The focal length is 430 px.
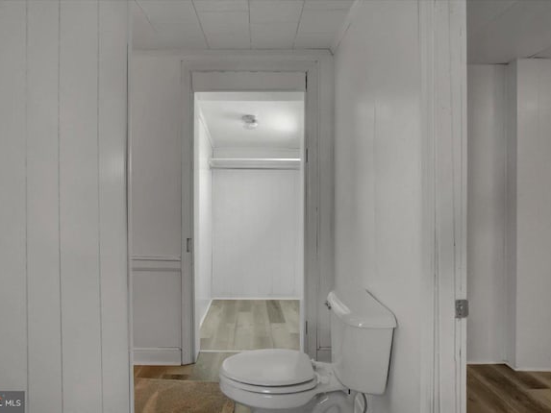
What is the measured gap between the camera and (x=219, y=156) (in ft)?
17.8

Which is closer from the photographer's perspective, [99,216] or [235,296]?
[99,216]

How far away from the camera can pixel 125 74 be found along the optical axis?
5.18ft

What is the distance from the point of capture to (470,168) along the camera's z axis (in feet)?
10.4

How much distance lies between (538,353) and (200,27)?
3.24 metres

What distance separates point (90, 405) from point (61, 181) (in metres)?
0.67

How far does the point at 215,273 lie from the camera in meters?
5.32

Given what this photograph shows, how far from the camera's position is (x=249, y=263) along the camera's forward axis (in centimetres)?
535

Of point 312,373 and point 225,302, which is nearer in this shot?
point 312,373

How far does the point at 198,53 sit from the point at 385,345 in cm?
249

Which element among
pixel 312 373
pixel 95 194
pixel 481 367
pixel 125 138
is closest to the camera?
pixel 95 194

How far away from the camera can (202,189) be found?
428cm

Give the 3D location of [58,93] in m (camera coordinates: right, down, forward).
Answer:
(-0.53, -0.28, 1.04)

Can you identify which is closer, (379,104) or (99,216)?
(99,216)

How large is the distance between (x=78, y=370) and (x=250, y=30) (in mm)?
2370

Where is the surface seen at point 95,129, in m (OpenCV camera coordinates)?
(-0.54, -0.23, 1.29)

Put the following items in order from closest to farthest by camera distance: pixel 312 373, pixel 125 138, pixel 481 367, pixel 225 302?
pixel 125 138 < pixel 312 373 < pixel 481 367 < pixel 225 302

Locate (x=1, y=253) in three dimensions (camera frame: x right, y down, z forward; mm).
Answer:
(-530, 90, 818)

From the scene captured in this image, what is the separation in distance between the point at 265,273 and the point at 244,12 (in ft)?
11.3

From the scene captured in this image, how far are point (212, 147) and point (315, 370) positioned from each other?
3700 millimetres

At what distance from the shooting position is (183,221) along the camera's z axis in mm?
3207

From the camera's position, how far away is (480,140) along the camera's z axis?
317 cm

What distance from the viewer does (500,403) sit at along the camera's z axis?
2591 mm
